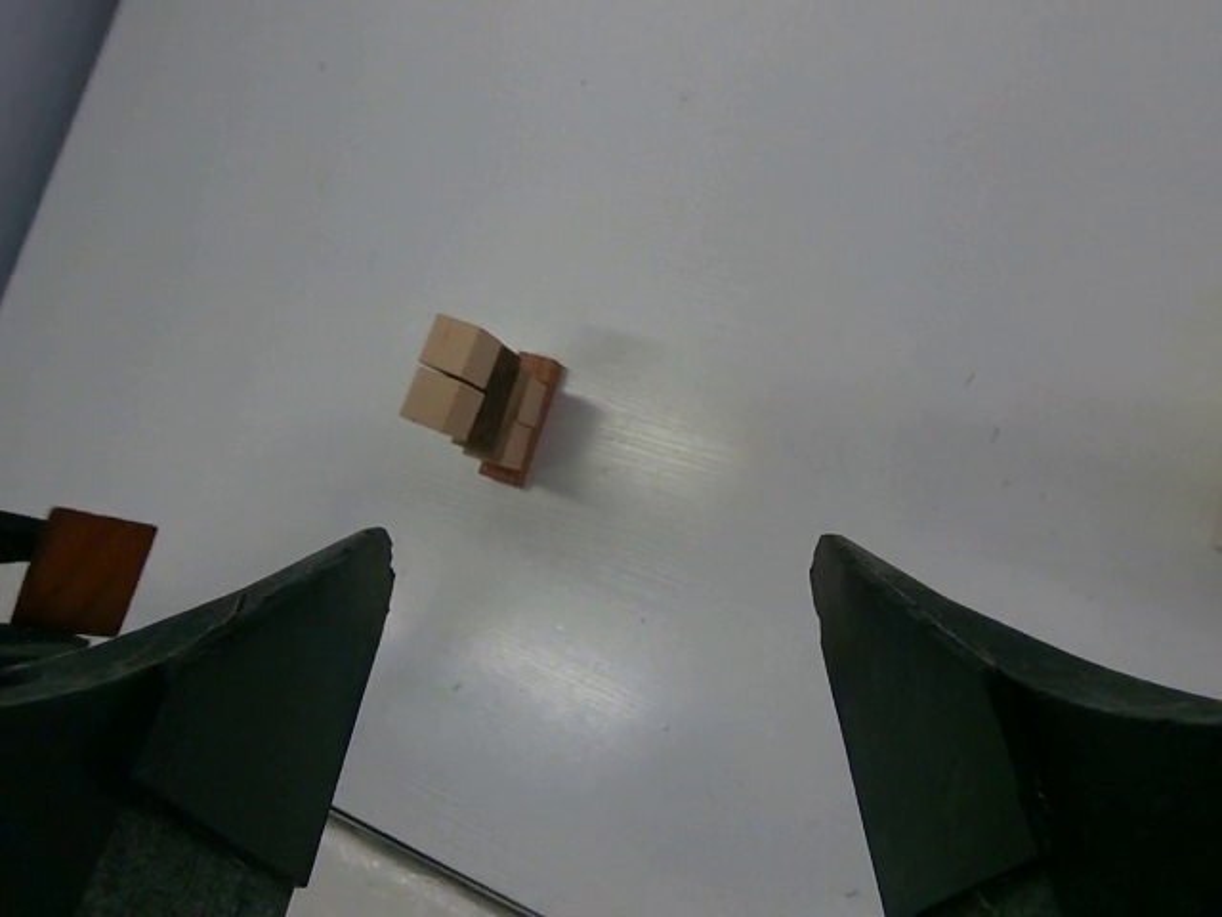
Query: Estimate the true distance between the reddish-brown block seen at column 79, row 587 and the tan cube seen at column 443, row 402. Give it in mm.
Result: Around 198 millimetres
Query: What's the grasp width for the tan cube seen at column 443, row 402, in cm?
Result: Around 3.9 centimetres
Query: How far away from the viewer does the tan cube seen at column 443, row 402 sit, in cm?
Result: Around 40.9 centimetres
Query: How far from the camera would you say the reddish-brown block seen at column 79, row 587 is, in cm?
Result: Around 24.2 centimetres
